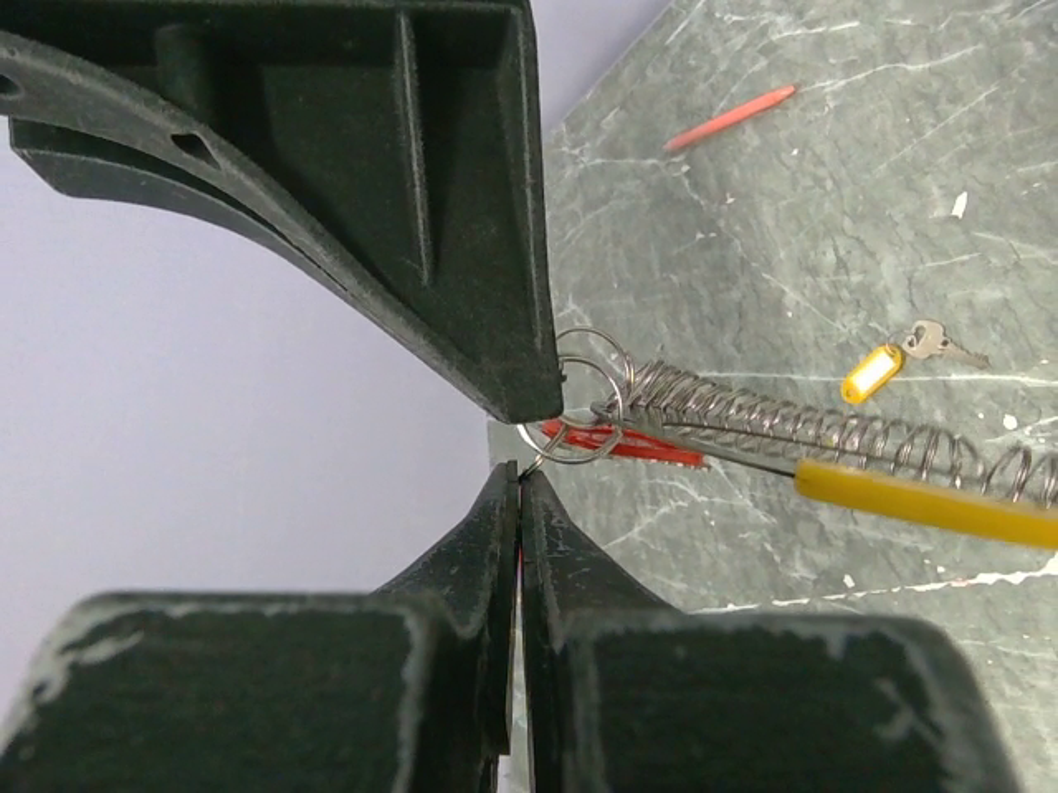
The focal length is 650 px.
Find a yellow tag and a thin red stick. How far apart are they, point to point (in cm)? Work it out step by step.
Yellow tag: pixel (880, 367), depth ≈ 43.3 cm
Thin red stick: pixel (772, 98), depth ≈ 53.8 cm
Difference in the image plane ≈ 23.4 cm
Depth difference = 53.8 − 43.3 = 10.5 cm
Straight-line distance = √(difference in the image plane² + depth difference²) = √(23.4² + 10.5²) = 25.6 cm
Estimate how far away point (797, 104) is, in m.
0.523
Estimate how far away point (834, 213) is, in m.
0.483
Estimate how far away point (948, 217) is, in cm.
41.4
